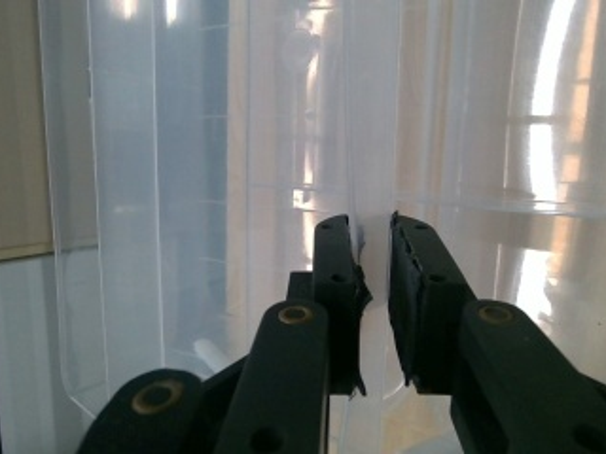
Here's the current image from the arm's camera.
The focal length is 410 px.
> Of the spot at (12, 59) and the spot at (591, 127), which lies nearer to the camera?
The spot at (591, 127)
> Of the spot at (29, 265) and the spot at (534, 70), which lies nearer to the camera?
The spot at (534, 70)
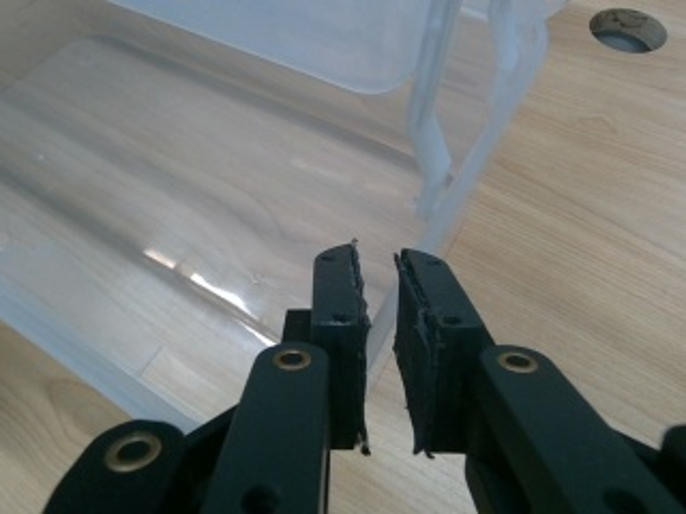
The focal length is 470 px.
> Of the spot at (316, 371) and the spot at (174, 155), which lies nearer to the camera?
The spot at (316, 371)
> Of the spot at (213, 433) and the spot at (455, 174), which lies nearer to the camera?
The spot at (213, 433)
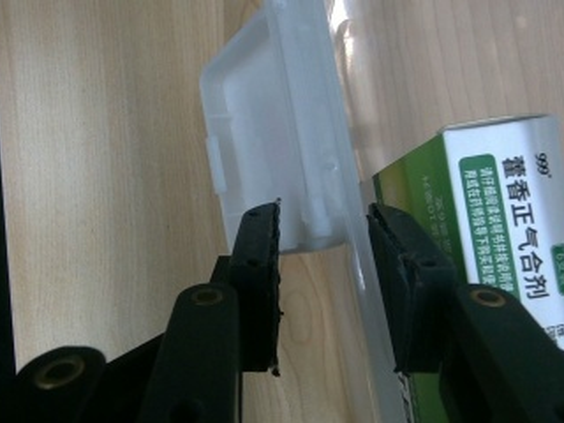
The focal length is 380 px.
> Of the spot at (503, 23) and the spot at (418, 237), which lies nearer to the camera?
The spot at (418, 237)
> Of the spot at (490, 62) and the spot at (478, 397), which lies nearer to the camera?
The spot at (478, 397)
